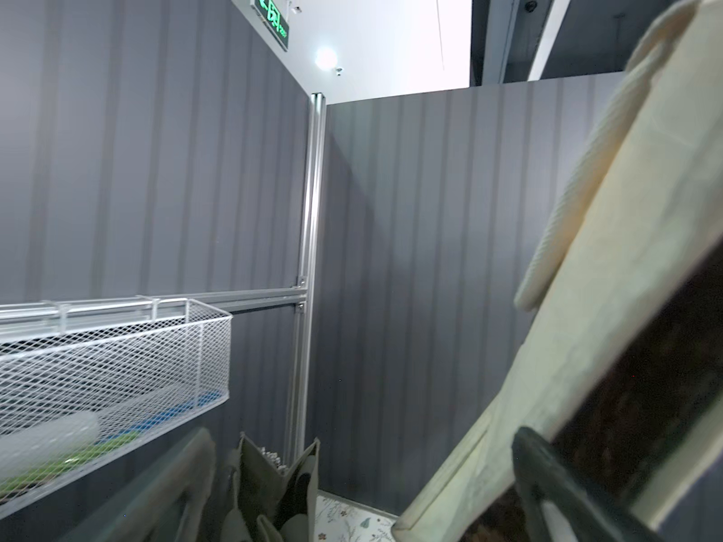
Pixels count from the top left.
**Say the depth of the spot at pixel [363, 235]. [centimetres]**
77.5

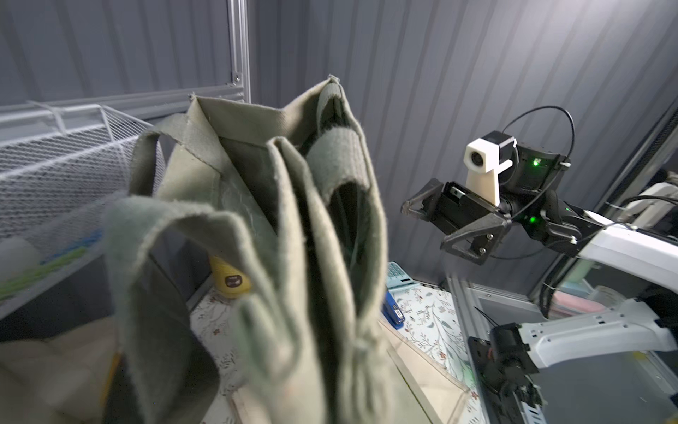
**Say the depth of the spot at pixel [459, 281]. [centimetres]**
82.2

